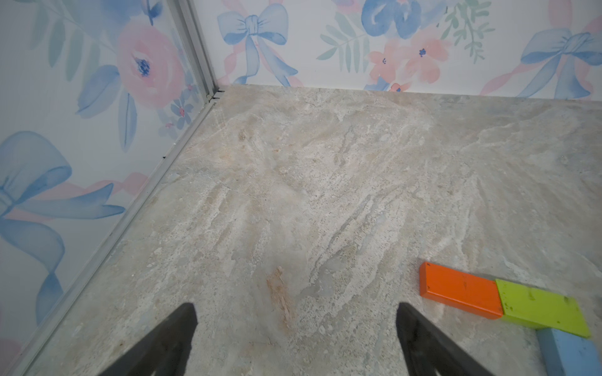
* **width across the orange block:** 1.3 inches.
